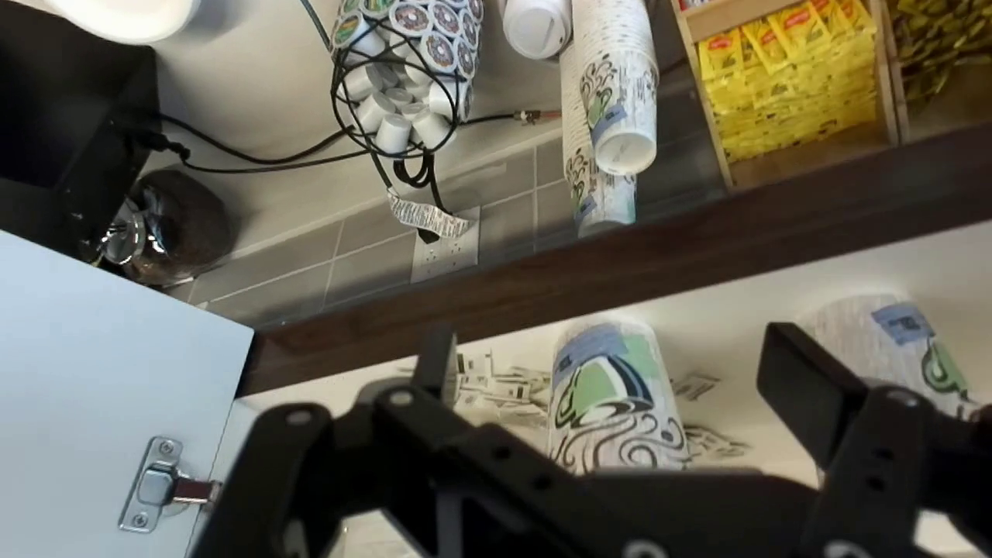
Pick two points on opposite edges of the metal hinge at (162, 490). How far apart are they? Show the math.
Real span ≈ 4.2 cm
Opposite edges: (135, 479), (200, 505)
Span in the image = sqrt((200 - 135)^2 + (505 - 479)^2) = 70 px
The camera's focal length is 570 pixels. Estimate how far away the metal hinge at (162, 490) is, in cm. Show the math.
Depth = focal length * real span / span in the image = 570 * 4.2 / 70 = 34.2 cm
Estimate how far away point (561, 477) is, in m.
0.086
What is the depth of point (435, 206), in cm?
93.6
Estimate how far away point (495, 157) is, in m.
0.985
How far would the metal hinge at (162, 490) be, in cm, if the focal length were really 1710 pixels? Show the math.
Depth = focal length * real span / span in the image = 1710 * 4.2 / 70 = 102.6 cm
